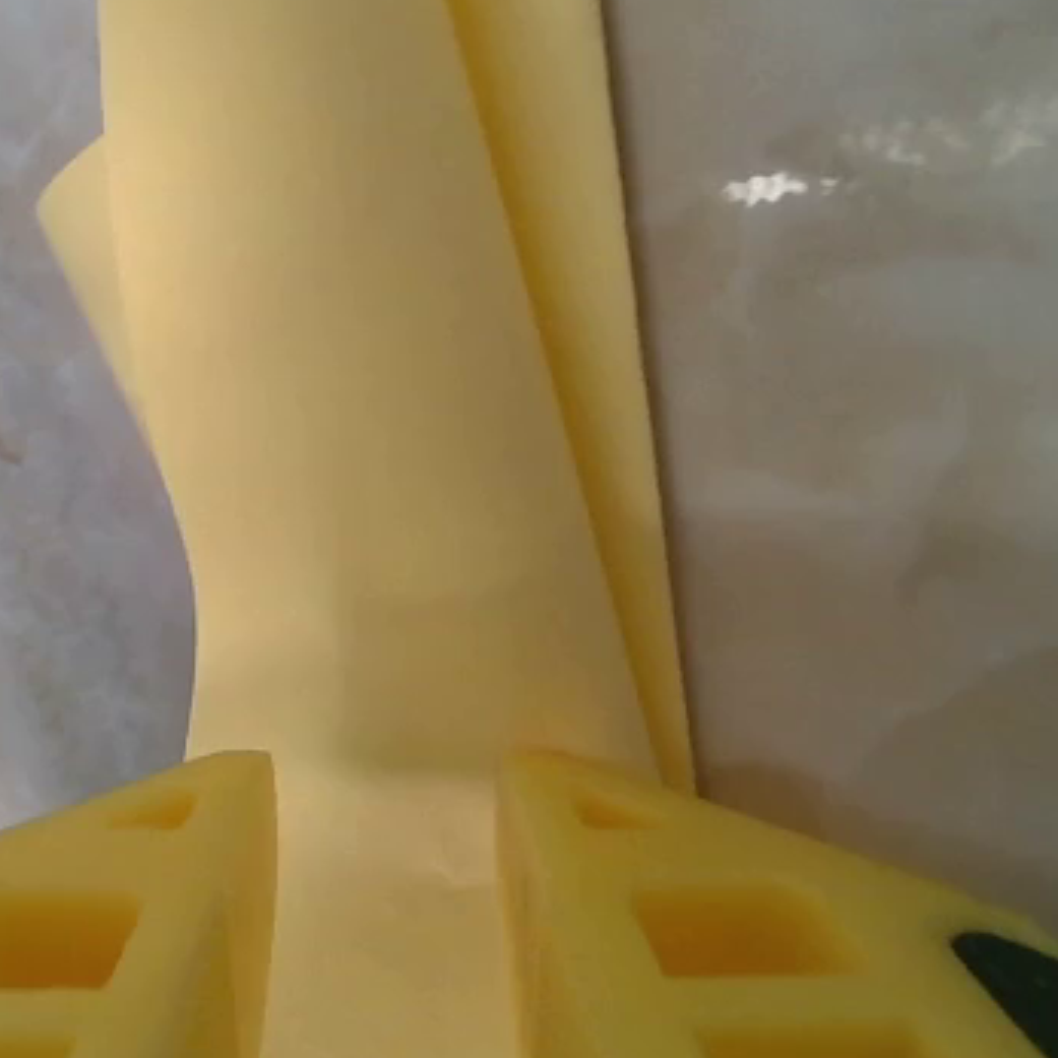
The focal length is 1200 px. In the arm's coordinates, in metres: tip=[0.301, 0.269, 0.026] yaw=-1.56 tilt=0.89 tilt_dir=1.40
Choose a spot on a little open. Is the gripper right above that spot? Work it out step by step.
Little open: at (388, 785)
Going straight down, the gripper lands at: (443, 778)
Error right in the image ≈ -0.006 m
Error up in the image ≈ -0.003 m
Image right, in the arm's axes = (cos(yaw), sin(yaw)) = (cos(-1.56), sin(-1.56)) = (0.011, -1.000)
Image up, in the arm's axes = (-sin(yaw), cos(yaw)) = (1.000, 0.011)
Move = error right · image right + error up · image up = -0.006 · (0.011, -1.000) + (-0.003) · (1.000, 0.011) = (-0.003, 0.006) m
New position = tip + move = (0.301, 0.269) + (-0.003, 0.006) = (0.298, 0.275) m
Length of the move = √((-0.003)² + 0.006²) = 0.007 m
Lined up (within 0.02 m)? 0.007 < 0.02, so yes
